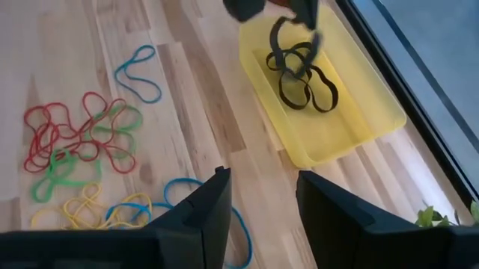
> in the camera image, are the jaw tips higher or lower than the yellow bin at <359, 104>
Lower
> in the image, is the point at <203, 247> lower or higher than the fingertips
Lower
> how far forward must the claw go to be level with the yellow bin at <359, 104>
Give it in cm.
33.7 centimetres
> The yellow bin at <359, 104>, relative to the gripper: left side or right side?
Right
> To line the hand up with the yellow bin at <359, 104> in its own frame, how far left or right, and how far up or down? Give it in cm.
19.8 centimetres to the right, then 4.6 centimetres down
